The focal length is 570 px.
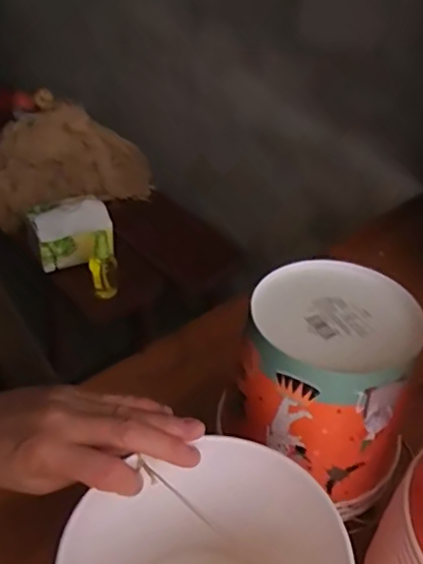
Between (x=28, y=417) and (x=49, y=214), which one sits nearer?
(x=28, y=417)

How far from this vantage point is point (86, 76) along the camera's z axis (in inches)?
60.82

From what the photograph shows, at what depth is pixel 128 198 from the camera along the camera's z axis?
1207 mm

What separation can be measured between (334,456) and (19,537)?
10.07 inches

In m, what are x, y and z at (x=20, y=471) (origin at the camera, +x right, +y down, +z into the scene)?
(-0.114, 0.114, 0.333)

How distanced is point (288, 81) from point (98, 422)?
958mm

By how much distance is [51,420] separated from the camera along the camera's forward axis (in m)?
0.34

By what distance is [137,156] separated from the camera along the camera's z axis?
1224 millimetres

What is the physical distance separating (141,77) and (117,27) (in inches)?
6.72

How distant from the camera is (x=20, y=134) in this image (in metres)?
1.12

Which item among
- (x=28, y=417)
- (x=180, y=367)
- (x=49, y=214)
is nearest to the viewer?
(x=28, y=417)

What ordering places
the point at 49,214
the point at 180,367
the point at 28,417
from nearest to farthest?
the point at 28,417 → the point at 180,367 → the point at 49,214

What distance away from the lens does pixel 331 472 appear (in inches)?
16.63

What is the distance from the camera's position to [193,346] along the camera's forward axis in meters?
0.60

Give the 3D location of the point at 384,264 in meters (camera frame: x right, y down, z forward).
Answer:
(0.227, -0.019, 0.747)

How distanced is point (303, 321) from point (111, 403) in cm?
15.7

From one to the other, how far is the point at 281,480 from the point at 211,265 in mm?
741

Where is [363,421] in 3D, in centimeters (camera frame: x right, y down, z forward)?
(10.8, 10.1, 39.3)

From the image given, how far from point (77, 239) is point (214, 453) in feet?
2.18

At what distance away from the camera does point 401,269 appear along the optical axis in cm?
73.6

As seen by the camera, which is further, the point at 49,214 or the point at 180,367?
the point at 49,214

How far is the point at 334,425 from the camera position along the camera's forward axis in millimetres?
398
